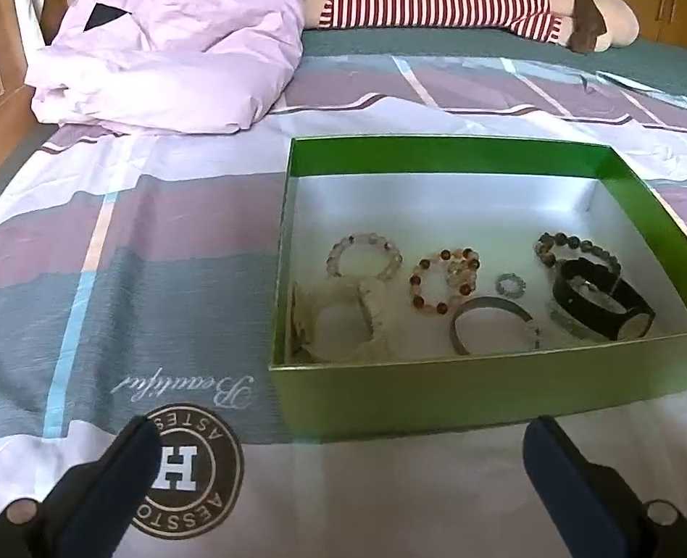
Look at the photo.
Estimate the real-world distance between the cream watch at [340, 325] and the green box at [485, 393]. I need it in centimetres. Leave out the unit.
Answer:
11.3
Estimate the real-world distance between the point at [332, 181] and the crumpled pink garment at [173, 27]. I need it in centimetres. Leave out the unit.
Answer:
35.1
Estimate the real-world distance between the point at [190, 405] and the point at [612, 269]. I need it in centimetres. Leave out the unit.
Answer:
33.1
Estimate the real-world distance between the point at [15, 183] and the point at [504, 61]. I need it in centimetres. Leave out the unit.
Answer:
77.9
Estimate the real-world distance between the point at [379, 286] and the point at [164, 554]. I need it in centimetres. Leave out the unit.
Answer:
22.0
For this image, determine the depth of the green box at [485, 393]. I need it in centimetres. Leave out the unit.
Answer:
20.7
